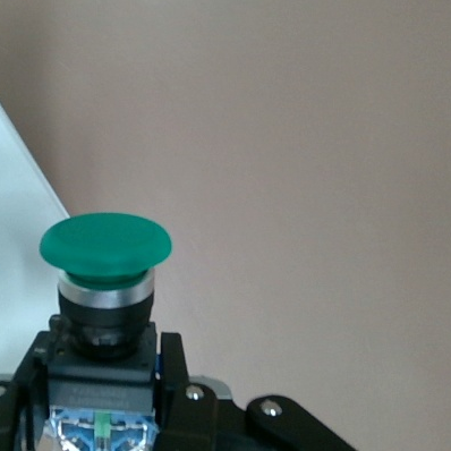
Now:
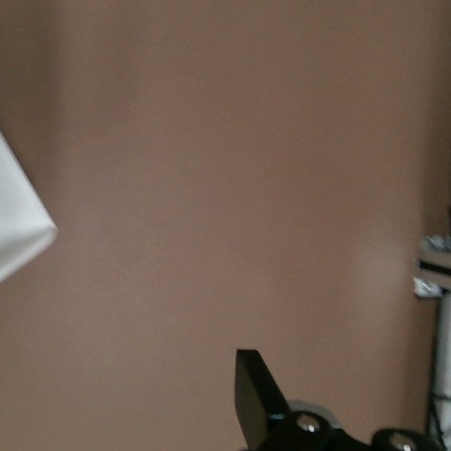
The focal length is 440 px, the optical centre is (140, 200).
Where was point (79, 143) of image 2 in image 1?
[135, 187]
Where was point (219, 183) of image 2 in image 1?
[315, 225]
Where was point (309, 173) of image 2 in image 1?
[431, 206]
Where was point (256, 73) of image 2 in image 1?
[345, 86]
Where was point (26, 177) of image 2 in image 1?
hidden
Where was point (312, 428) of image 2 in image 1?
on the gripper
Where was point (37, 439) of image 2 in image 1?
out of view
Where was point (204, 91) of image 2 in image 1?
[283, 113]
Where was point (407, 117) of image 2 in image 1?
out of view
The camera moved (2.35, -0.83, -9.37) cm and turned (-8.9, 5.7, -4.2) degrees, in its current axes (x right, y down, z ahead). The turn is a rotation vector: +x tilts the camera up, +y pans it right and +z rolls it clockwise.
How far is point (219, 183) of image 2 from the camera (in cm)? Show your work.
Match in image 1: (315, 225)
Lens distortion: small
Corrected for the turn = (315, 225) rotated by (8.9, -5.7, 4.2) degrees = (266, 168)
Disparity in x = 266 − 219 = 47 px
Pixels from centre = 266 − 140 = 126 px
Depth = (focal length × move right − pixels from centre × move ahead) ÷ disparity = (440 × 2.35 − 126 × (-9.37)) ÷ 47 = (1034 − (-1180.62)) ÷ 47 = 2214.62 ÷ 47 = 47.1 cm
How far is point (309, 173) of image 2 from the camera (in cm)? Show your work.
Match in image 1: (431, 206)
Lens distortion: small
Corrected for the turn = (431, 206) rotated by (8.9, -5.7, 4.2) degrees = (375, 158)
Disparity in x = 375 − 309 = 66 px
Pixels from centre = 375 − 140 = 235 px
Depth = (focal length × move right − pixels from centre × move ahead) ÷ disparity = (440 × 2.35 − 235 × (-9.37)) ÷ 66 = (1034 − (-2201.95)) ÷ 66 = 3235.95 ÷ 66 = 49.0 cm
